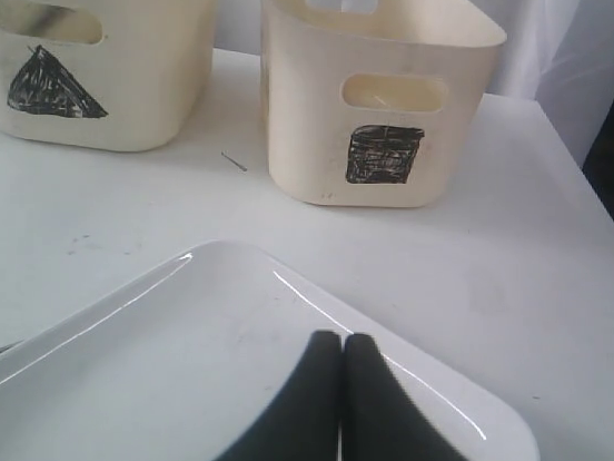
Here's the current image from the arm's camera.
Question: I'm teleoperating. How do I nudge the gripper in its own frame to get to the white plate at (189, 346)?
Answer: left: 8.1 cm, down: 9.4 cm, forward: 15.8 cm

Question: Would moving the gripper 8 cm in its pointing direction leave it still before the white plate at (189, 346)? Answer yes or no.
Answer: yes

